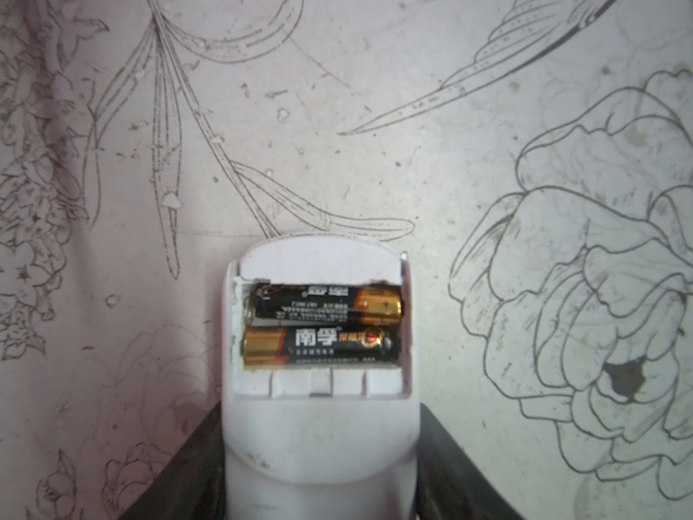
[INFO] camera-to-white remote control seen at (320, 432) distance: 79mm
[INFO] point (296, 78) z-depth: 99mm
[INFO] point (629, 52) depth (from camera): 114mm
[INFO] point (70, 355) range from camera: 90mm
[INFO] camera-nearest of point (102, 104) and point (551, 185): Point (102, 104)
[INFO] sensor-to-point (445, 138) distance: 106mm
